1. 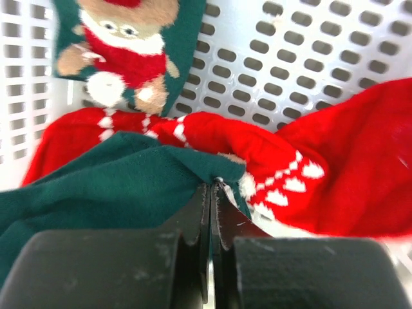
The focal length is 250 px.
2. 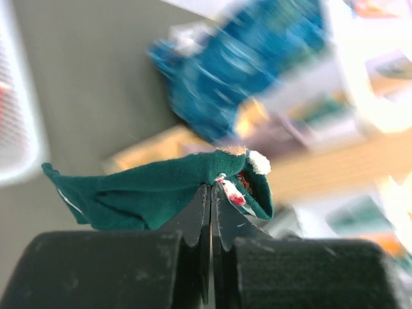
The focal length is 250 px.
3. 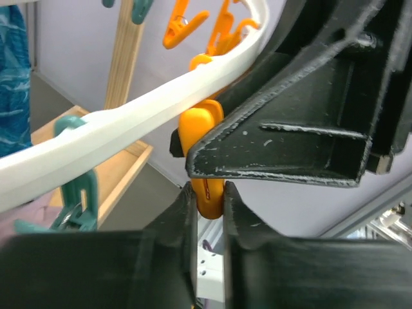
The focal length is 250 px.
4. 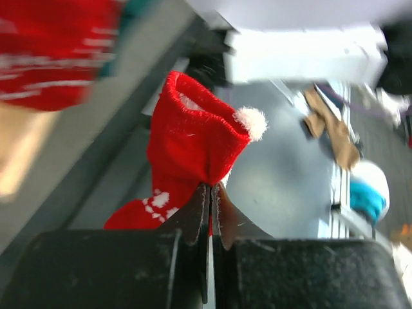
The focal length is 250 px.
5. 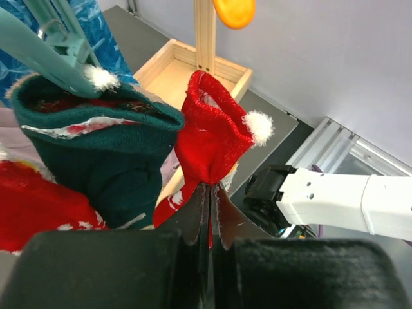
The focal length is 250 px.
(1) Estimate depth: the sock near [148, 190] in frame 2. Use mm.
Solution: 144 mm.
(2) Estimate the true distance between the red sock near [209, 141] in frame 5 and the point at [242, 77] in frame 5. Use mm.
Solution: 506 mm.
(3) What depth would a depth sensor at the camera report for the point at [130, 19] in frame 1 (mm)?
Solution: 122 mm.
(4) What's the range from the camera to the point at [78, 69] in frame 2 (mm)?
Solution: 485 mm.
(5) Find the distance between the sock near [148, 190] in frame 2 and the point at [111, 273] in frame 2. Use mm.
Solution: 115 mm.
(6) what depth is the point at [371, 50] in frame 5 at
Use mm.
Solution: 442 mm.
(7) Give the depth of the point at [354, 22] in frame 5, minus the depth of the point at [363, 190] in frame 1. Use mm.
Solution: 310 mm.
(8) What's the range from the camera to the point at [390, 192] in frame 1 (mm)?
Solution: 110 mm.
